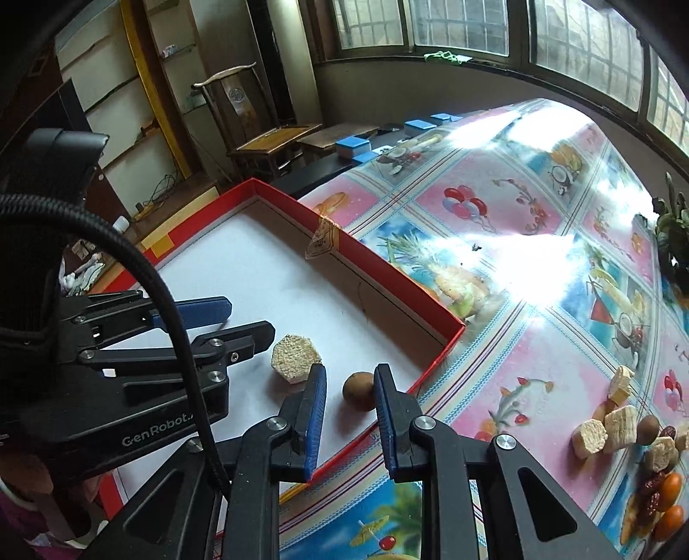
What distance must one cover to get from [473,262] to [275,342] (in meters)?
0.165

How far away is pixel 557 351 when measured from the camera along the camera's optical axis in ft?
0.469

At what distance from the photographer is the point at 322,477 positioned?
12.6cm

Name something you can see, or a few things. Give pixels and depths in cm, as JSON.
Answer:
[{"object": "brown round fruit", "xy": [360, 390], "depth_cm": 12.9}]

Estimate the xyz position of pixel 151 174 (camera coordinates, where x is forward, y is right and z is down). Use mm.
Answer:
(1332, -1389, -940)

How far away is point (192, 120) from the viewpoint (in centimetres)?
120.3

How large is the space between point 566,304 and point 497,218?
4.18 inches

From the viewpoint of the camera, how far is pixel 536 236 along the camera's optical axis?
206 mm

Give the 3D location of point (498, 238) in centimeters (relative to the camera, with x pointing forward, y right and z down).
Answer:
(21.0, 13.9, -6.2)

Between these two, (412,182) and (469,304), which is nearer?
(469,304)

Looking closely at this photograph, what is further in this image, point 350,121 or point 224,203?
point 350,121

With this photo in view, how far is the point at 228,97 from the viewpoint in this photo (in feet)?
3.405

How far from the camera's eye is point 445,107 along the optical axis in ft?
3.286

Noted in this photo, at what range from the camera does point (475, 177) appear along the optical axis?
22.9cm

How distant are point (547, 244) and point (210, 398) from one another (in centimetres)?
28.4

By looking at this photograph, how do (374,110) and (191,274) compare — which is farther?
(374,110)

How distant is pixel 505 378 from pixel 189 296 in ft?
0.827

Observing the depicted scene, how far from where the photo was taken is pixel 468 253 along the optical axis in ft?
0.674
